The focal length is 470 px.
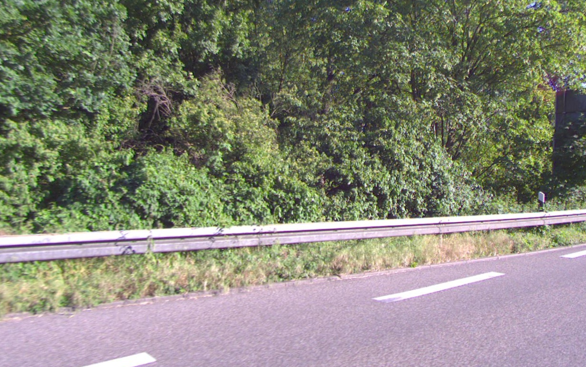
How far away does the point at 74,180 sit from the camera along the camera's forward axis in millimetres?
8266

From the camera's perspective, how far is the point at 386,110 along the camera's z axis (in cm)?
1377

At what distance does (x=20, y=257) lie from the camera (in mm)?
5656

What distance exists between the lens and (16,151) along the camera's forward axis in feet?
28.2

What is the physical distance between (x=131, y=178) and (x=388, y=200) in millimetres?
6149

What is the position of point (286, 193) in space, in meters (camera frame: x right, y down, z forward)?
(-0.12, 0.20, 9.49)

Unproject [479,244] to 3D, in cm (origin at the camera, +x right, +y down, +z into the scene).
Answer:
(386, 121, 971)

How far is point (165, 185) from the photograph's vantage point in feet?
27.0

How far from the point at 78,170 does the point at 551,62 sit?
50.7 feet

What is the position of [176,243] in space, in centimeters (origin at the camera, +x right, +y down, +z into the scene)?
(-160, 78, 647)

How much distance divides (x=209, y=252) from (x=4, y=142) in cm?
448

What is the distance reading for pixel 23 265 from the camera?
18.7 feet

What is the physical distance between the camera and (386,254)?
7.87 metres

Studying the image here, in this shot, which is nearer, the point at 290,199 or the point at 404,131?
the point at 290,199

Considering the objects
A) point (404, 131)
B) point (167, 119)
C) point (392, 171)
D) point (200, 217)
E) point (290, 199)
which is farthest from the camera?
point (404, 131)

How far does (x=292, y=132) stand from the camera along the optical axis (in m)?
14.1

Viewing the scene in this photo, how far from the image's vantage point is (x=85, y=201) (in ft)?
25.9

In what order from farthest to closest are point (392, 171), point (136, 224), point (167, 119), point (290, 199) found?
point (392, 171) > point (167, 119) > point (290, 199) > point (136, 224)

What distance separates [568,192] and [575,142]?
7.65 feet

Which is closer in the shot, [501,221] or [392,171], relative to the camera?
[501,221]

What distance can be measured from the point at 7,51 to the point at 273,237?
5.72 meters

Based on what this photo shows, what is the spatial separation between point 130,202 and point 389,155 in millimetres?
6821

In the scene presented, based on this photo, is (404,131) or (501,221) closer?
(501,221)
